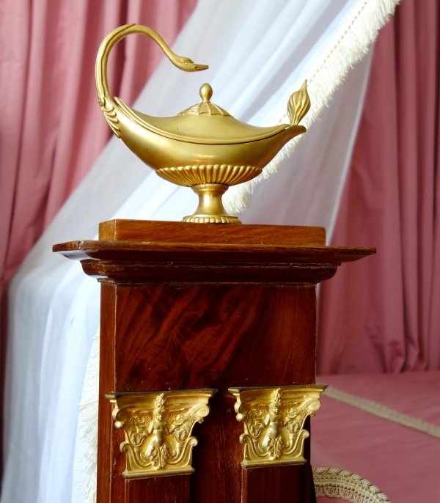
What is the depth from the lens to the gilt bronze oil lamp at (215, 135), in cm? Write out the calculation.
Edges: (95, 59), (304, 132)
Real span across the line of sight ~ 23.5 cm
Apparent span = sqrt((304 - 95)**2 + (132 - 59)**2) = 221 px
Focal length ~ 570 px
Depth = focal length * real span / apparent span = 570 * 23.5 / 221 = 60.6 cm
